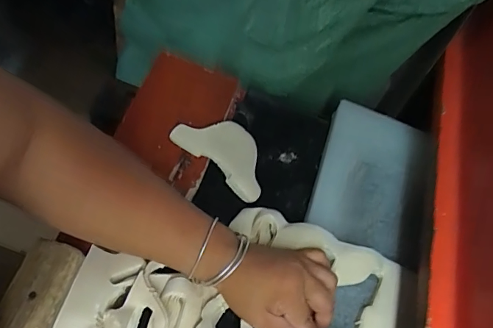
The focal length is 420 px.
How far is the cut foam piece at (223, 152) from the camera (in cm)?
52.0
